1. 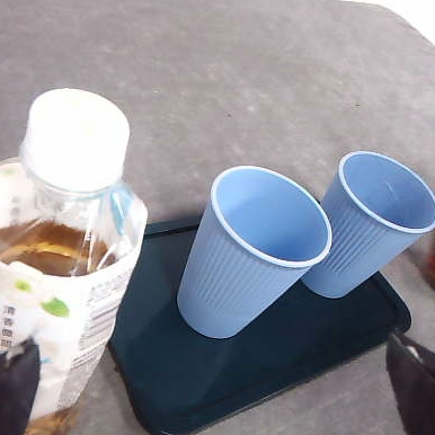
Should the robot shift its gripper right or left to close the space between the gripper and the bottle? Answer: left
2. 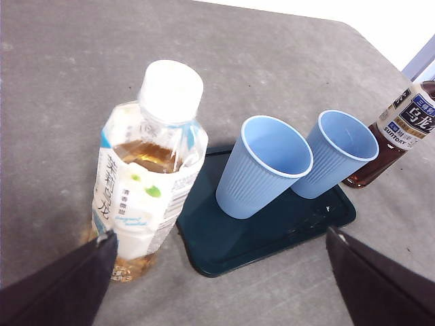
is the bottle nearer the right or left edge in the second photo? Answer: right
